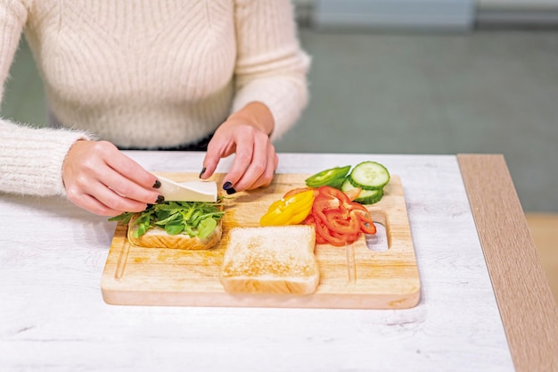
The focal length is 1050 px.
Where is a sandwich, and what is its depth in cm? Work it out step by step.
Pixel: (175, 225)
Edges: (109, 219), (221, 224)
Size in the image = √((221 - 109)² + (224 - 219)²) = 112 px
Actual size ≈ 13.3 cm
Depth = focal length × actual size / size in the image = 1050 × 13.3 / 112 = 124.7 cm
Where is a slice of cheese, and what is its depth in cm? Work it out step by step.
Pixel: (188, 190)
Edges: (159, 188), (217, 193)
Size in the image = √((217 - 159)² + (193 - 188)²) = 58 px
Actual size ≈ 6.9 cm
Depth = focal length × actual size / size in the image = 1050 × 6.9 / 58 = 124.9 cm
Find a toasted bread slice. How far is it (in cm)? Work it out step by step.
Pixel: (270, 260)
Edges: (223, 263), (315, 258)
Size in the image = √((315 - 223)² + (263 - 258)²) = 92 px
Actual size ≈ 10.5 cm
Depth = focal length × actual size / size in the image = 1050 × 10.5 / 92 = 119.8 cm
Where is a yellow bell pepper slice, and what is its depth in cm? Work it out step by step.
Pixel: (289, 210)
Edges: (259, 223), (313, 198)
Size in the image = √((313 - 259)² + (223 - 198)²) = 60 px
Actual size ≈ 7.2 cm
Depth = focal length × actual size / size in the image = 1050 × 7.2 / 60 = 126.0 cm
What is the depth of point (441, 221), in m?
1.34
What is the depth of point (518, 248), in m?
1.29
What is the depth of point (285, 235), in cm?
124.3
